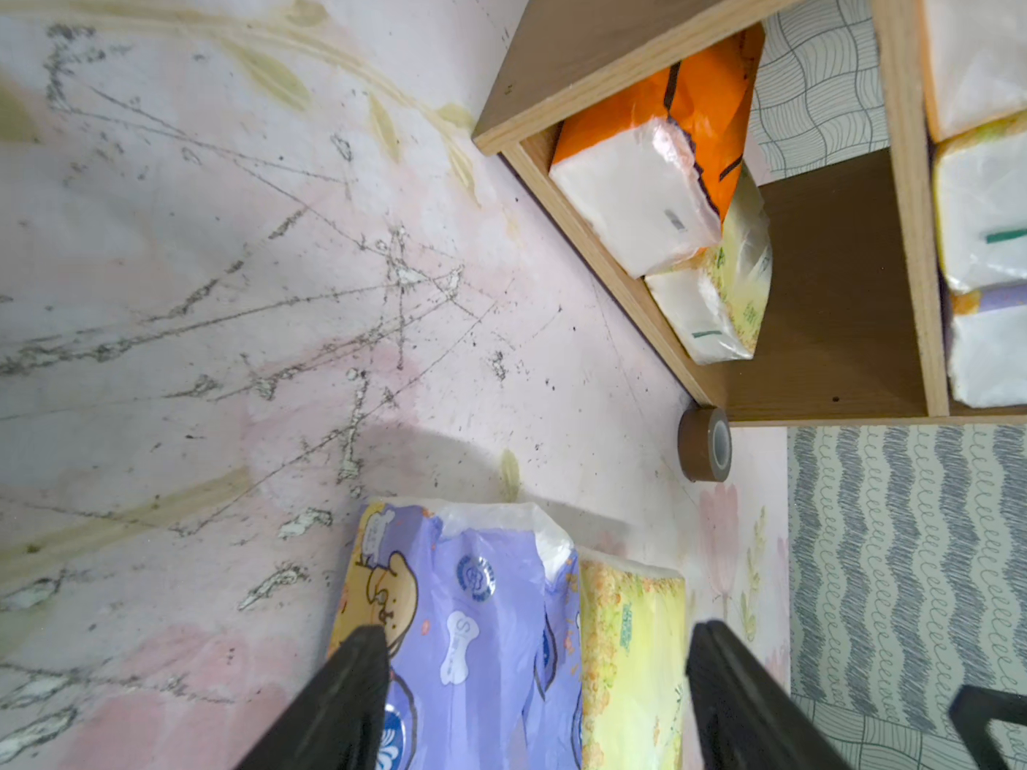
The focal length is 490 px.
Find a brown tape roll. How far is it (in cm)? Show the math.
Position in the image: (705, 443)
Edge pixels: (704, 408), (704, 481)
Size in the image = 481 - 408 = 73 px
True size ≈ 5.6 cm
Depth = focal length · true size / size in the image = 490 · 5.6 / 73 = 37.6 cm
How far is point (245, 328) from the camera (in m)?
0.157
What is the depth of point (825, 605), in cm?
67.0
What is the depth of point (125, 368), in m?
0.133
